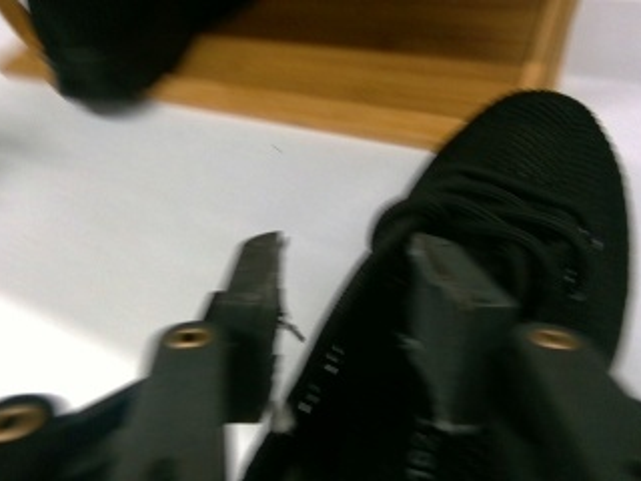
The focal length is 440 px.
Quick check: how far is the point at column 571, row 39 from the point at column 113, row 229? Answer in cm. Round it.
around 32 cm
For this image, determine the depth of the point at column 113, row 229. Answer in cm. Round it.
around 27 cm
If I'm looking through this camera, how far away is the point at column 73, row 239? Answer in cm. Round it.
around 27 cm
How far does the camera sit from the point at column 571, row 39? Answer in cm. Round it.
around 29 cm
